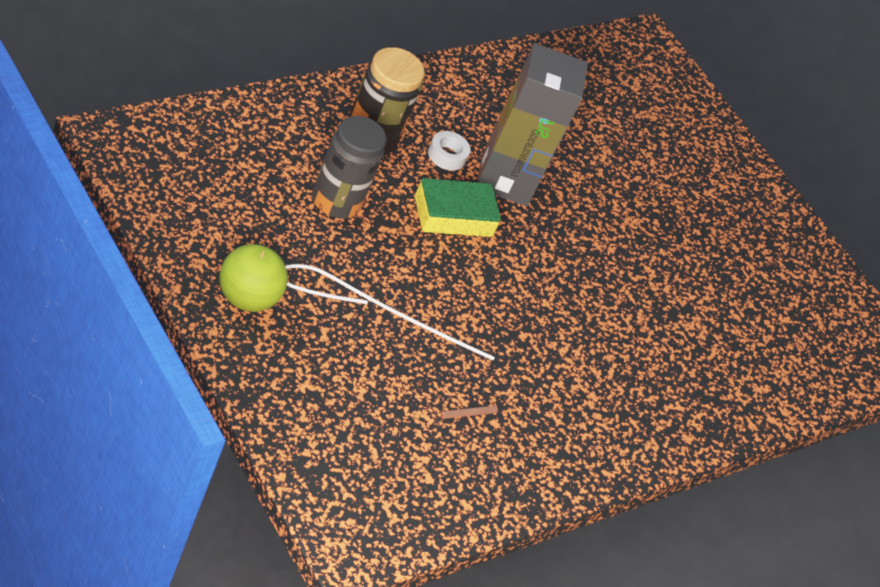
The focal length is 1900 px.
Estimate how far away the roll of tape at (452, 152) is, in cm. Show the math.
True span ≈ 4.8 cm
Edge pixels: (432, 142), (466, 159)
Span in pixels = √((466 - 432)² + (159 - 142)²) = 38 px
Depth = focal length × true span / span in pixels = 1900 × 4.8 / 38 = 240.0 cm
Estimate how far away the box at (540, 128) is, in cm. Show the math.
True span ≈ 8.3 cm
Edge pixels: (502, 110), (561, 138)
Span in pixels = √((561 - 502)² + (138 - 110)²) = 65 px
Depth = focal length × true span / span in pixels = 1900 × 8.3 / 65 = 242.6 cm
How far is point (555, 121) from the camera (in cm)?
233.5
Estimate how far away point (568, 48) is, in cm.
268.3
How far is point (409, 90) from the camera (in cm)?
233.7
